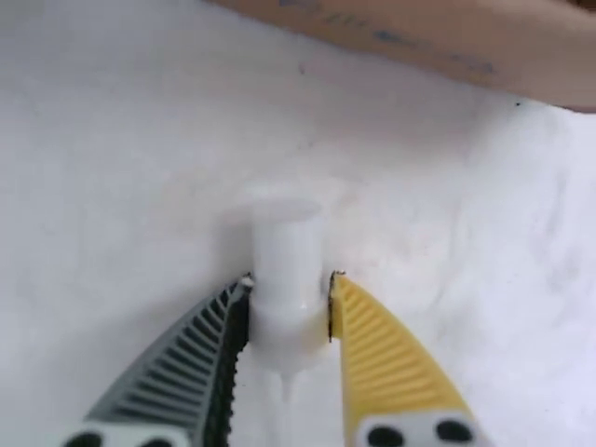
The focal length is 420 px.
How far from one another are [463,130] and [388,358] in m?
0.08

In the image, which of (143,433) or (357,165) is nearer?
(143,433)

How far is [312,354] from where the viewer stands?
0.12 metres

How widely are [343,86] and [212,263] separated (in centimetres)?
6.9

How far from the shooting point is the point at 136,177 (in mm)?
125

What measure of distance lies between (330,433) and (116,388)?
0.09 m

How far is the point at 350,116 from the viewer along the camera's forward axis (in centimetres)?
13.1

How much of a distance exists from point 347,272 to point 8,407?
0.380ft

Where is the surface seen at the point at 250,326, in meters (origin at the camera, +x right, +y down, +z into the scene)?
(-0.014, 0.029, 0.121)

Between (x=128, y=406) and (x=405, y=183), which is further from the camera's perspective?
(x=405, y=183)

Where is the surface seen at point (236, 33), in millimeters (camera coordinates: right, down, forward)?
(-18, -55, 120)

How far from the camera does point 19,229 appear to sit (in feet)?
0.40

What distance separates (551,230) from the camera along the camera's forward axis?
14.7 centimetres

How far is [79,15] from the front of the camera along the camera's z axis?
112 millimetres

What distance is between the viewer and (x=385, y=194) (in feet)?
0.46

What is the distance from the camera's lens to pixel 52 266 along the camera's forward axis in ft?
0.41

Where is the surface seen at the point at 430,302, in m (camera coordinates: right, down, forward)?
(0.047, 0.027, 0.150)

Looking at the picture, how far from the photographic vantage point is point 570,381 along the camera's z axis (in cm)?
16.0

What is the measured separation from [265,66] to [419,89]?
0.156ft
